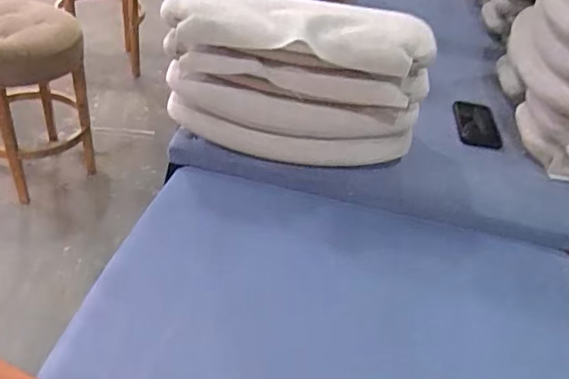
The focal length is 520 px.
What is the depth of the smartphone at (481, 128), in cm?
104.9
